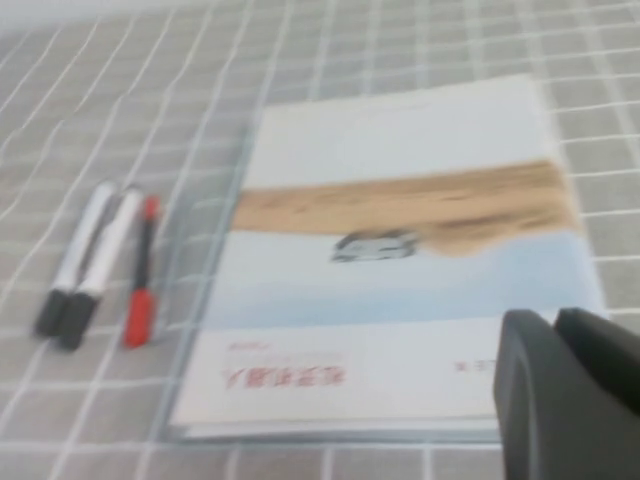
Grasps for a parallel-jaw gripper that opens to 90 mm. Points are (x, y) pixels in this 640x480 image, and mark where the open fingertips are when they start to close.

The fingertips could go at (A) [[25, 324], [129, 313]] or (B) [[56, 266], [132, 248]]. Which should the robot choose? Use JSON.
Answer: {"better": "B", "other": "off_balance"}

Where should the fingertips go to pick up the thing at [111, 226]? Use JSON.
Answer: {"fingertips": [[56, 262], [132, 256]]}

